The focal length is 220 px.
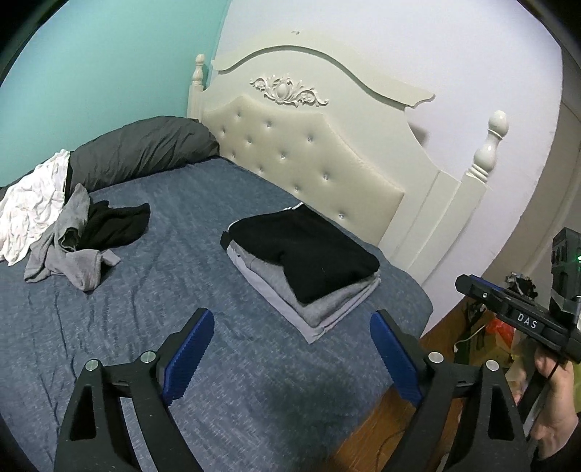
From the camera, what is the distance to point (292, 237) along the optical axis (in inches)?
19.33

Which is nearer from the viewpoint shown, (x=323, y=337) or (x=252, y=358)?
(x=252, y=358)

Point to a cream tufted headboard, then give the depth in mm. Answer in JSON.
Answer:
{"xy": [309, 153], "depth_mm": 711}

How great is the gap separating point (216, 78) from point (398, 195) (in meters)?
1.015

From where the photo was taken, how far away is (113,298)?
395mm

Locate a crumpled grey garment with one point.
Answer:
(69,251)

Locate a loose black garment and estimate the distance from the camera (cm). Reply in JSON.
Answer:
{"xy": [113, 225], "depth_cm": 50.2}

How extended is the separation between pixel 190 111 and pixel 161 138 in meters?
0.458

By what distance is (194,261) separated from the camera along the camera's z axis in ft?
1.783

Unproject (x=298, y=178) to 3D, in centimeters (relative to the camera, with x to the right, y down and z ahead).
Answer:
(2.4, -25.0, 78.4)

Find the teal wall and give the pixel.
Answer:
[109,58]

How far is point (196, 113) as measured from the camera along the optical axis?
3.423 ft

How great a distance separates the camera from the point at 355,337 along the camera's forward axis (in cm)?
44.4

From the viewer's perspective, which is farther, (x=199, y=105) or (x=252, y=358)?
(x=199, y=105)

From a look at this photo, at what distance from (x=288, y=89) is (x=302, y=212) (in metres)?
0.478

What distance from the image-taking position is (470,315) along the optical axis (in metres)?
1.166

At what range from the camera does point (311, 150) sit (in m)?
0.701

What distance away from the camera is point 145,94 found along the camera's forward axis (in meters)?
0.815

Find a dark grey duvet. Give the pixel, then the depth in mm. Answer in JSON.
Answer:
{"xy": [145, 149], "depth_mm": 734}

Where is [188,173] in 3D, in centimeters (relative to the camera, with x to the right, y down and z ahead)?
(-45.1, -32.2, 87.2)

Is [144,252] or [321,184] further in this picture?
[321,184]

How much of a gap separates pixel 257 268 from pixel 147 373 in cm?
43.0

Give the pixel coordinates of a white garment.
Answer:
[33,207]
